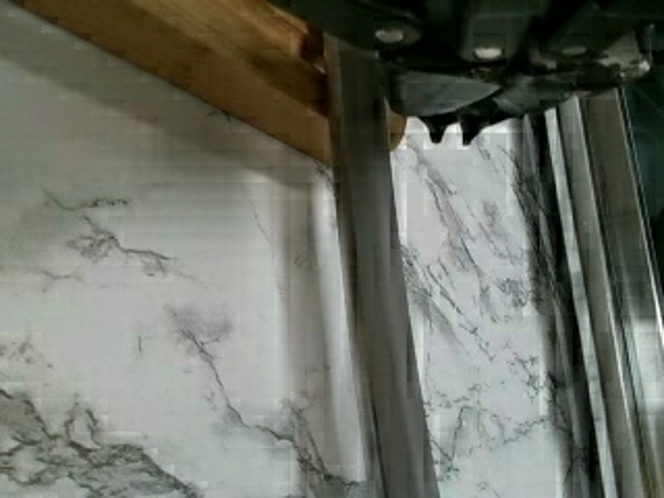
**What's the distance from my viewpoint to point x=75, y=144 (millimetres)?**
Looks like 146 mm.

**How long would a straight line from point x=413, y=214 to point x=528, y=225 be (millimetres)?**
The distance is about 104 mm.

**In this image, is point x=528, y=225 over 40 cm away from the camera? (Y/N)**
N

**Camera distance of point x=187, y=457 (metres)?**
That's 0.153 m.

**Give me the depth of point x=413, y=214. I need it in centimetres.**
Roughly 24.9 cm.

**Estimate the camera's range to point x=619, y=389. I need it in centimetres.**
About 30.0 cm from the camera.

